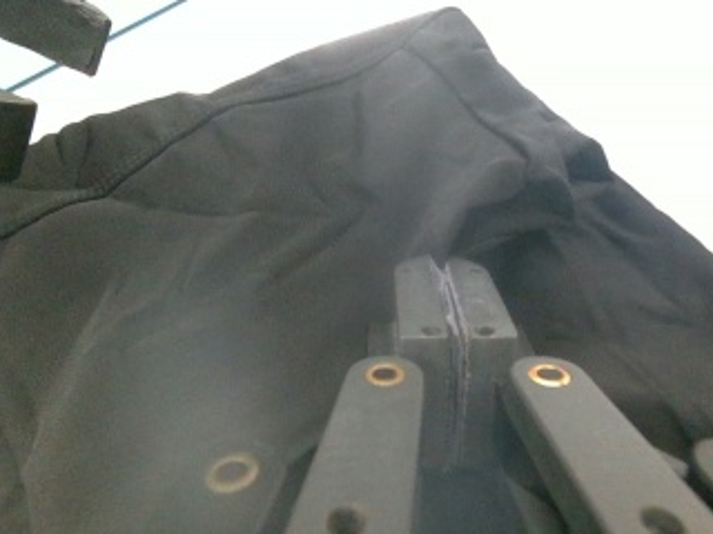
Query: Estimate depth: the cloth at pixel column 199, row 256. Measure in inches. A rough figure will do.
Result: 6in
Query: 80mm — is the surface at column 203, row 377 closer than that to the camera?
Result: no
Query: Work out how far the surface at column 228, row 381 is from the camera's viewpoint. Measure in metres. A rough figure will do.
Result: 0.11m
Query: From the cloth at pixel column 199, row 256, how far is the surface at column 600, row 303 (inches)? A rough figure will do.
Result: 4in
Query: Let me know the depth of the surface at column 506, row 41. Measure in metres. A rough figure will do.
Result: 0.21m
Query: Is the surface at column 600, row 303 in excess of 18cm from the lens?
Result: no
